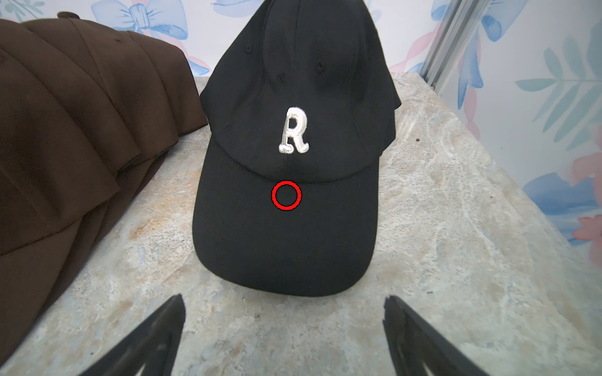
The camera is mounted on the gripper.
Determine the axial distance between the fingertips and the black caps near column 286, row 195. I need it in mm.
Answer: 93 millimetres.
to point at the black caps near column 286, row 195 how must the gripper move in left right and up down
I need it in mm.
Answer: About 2 millimetres left and 4 millimetres up.
